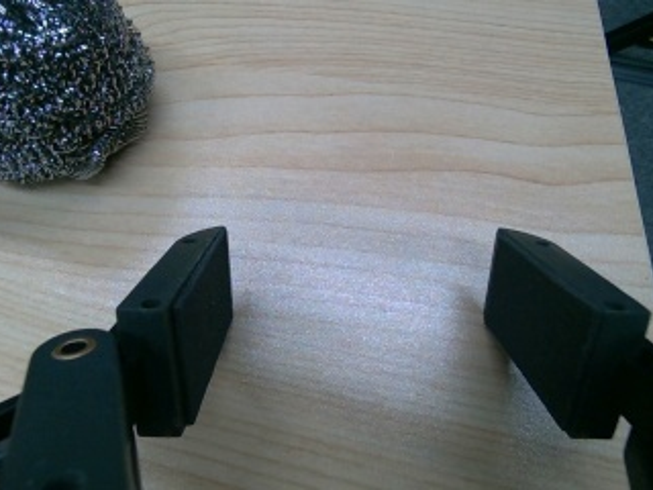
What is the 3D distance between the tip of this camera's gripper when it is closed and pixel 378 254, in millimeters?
7

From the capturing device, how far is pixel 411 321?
0.346ft

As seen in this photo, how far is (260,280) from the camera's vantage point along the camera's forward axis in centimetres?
11.1

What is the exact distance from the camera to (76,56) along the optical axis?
99 millimetres

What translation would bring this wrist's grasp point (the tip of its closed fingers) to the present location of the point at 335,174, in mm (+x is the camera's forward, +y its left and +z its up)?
(14, 6, 26)

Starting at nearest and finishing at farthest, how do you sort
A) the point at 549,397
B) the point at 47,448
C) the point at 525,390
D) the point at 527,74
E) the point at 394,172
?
the point at 47,448 < the point at 549,397 < the point at 525,390 < the point at 394,172 < the point at 527,74

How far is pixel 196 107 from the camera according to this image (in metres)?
0.140

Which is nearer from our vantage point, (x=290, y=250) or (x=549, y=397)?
(x=549, y=397)

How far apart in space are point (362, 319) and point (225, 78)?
9.3cm

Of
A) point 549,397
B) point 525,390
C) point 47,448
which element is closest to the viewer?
point 47,448

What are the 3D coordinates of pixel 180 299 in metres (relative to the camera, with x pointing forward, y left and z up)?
(0.068, 0.022, -0.008)

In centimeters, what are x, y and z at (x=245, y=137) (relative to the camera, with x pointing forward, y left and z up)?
(13.4, 2.4, 3.2)

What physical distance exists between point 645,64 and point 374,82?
3.326ft

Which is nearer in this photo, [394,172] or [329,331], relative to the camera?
[329,331]

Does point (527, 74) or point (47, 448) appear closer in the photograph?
point (47, 448)

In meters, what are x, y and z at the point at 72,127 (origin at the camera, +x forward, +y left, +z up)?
(0.107, 0.062, 0.029)

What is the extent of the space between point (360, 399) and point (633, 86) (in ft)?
3.449

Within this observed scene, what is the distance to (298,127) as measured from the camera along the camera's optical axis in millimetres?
136

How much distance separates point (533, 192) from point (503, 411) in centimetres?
6.1

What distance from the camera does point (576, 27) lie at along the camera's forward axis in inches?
6.25

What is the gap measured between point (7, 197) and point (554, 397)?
141mm

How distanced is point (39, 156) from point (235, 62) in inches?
2.79

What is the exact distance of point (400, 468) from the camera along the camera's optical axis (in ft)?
0.296

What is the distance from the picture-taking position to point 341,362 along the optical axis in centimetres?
10.1

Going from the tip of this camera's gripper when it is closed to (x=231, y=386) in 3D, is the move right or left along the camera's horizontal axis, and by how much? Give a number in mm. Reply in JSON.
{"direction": "left", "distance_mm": 29}

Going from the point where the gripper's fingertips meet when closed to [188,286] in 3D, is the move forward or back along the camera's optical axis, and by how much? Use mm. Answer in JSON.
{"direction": "back", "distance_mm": 41}

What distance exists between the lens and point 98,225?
118mm
